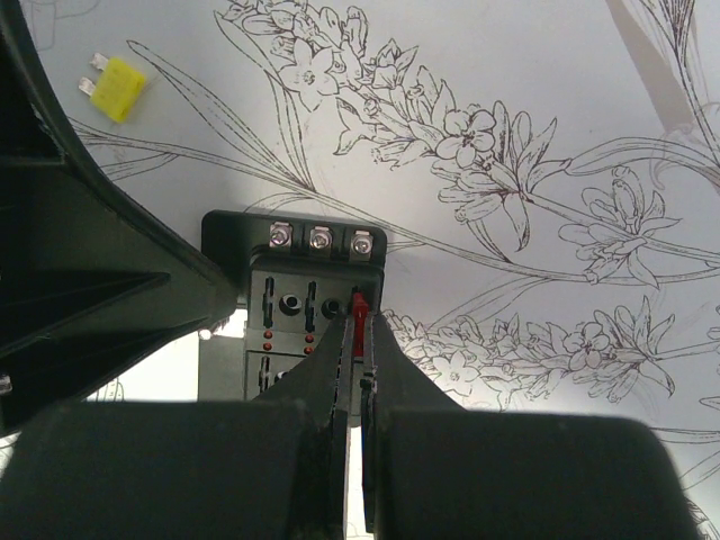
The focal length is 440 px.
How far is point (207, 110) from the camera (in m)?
0.16
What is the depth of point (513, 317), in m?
0.18
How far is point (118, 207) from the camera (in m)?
0.10
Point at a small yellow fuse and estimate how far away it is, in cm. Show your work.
Position in the image: (116, 92)
Edges: (98, 108), (124, 62)
Size in the image = sqrt((124 - 98)^2 + (108 - 62)^2) = 53 px
True size: about 1.9 cm
Depth = focal length * true size / size in the image = 440 * 1.9 / 53 = 15.8 cm
